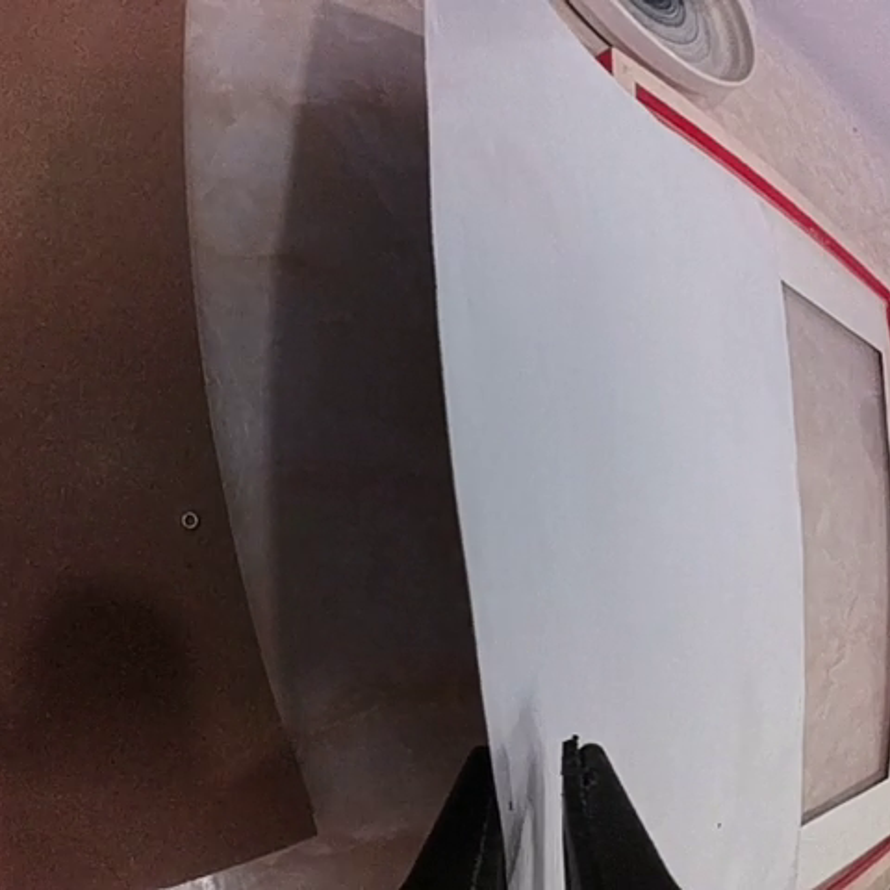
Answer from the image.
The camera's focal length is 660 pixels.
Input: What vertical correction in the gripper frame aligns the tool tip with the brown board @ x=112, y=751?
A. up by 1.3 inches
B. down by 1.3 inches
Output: B. down by 1.3 inches
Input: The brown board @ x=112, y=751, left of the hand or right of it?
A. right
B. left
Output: B. left
